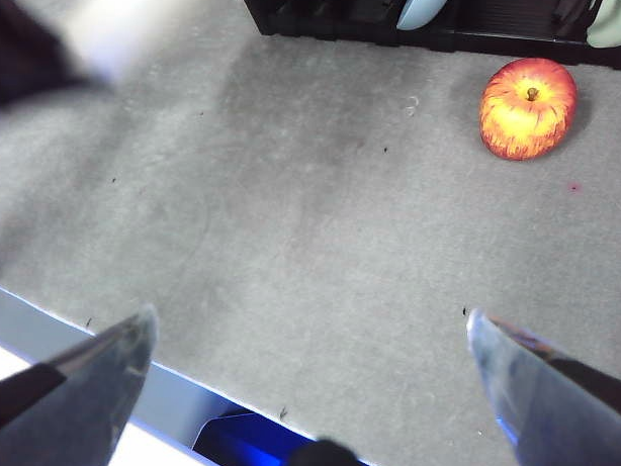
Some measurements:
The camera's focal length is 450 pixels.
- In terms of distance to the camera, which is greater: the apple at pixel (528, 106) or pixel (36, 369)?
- The apple at pixel (528, 106).
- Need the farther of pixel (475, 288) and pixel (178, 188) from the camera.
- Pixel (178, 188).
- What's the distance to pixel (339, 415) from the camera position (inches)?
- 13.7 in.
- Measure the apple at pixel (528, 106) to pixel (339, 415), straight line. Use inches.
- 10.6 in.
